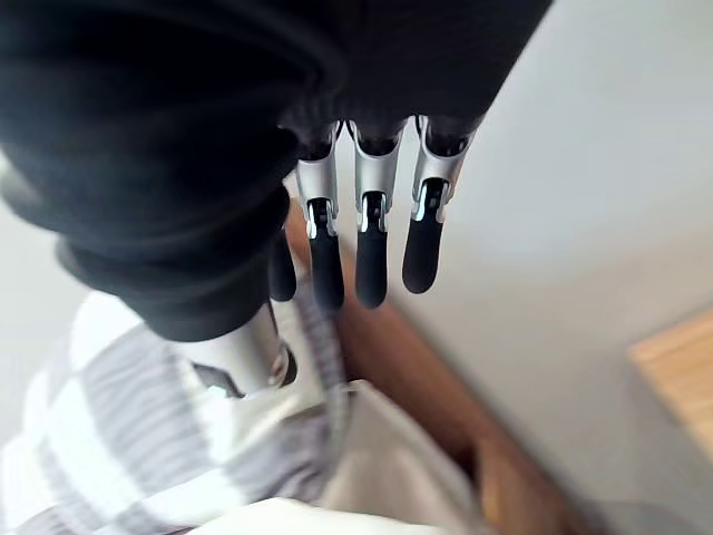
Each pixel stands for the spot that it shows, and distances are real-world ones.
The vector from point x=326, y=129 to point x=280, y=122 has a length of 7.2 cm.
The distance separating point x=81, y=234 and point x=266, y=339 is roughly 8.2 cm.
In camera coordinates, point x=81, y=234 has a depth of 7.0 cm.
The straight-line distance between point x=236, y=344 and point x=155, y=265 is 6.1 cm.
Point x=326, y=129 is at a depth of 13.7 cm.
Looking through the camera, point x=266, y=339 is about 14.3 cm away.
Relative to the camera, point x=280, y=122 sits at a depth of 7.1 cm.
